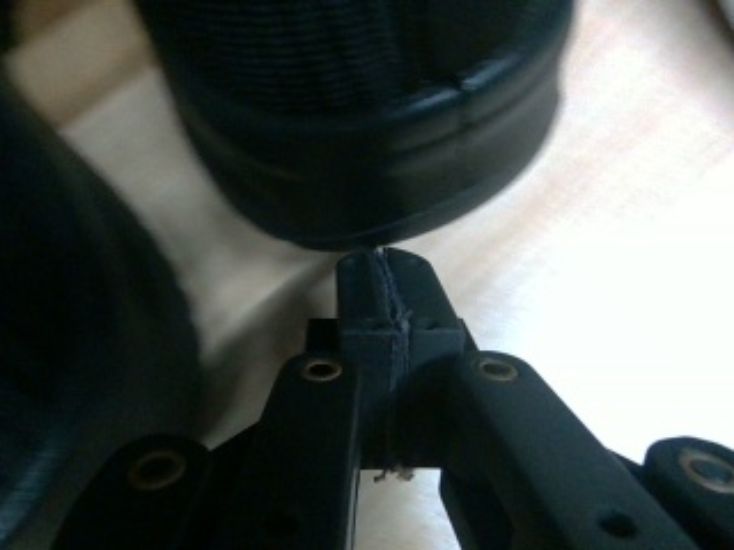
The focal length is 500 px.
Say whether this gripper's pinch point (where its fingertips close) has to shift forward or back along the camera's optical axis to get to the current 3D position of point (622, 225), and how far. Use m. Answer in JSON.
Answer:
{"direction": "forward", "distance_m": 0.022}

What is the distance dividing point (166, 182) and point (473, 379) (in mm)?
103

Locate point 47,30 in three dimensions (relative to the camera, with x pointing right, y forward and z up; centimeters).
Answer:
(-9.5, 14.1, 7.3)

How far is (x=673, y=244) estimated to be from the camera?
0.442ft

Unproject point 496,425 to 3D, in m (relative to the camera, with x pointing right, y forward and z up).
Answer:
(0.016, 0.063, -0.019)

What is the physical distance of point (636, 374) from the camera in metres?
0.126

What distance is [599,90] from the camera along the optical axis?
0.145m

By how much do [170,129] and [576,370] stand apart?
0.126 m

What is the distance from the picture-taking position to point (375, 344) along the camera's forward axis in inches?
3.08

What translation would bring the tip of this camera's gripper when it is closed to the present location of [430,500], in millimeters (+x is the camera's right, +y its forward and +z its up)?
(13, 3, -45)

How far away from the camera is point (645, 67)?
14.8 centimetres

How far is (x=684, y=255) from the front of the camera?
13.4 cm

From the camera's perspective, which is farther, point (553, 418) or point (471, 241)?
point (471, 241)

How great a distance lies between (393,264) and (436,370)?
24 millimetres

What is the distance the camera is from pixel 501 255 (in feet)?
0.435

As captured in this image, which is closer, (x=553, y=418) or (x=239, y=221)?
(x=553, y=418)

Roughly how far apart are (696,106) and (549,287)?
0.069m

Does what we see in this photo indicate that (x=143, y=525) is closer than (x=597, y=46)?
Yes

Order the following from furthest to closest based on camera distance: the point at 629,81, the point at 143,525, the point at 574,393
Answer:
the point at 629,81 → the point at 574,393 → the point at 143,525

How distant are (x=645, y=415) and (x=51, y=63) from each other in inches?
7.33

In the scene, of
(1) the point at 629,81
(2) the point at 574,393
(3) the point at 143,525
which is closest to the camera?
(3) the point at 143,525

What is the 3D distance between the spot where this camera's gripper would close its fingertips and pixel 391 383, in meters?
0.035

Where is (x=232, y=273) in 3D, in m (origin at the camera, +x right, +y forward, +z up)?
(-0.036, 0.130, 0.000)

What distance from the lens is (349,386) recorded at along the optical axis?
2.72 inches

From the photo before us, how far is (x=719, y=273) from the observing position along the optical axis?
133mm

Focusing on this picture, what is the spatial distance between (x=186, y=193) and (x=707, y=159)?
0.467 feet

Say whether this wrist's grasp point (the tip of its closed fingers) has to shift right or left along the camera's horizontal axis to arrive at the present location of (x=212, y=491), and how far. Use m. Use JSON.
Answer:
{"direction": "left", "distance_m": 0.020}
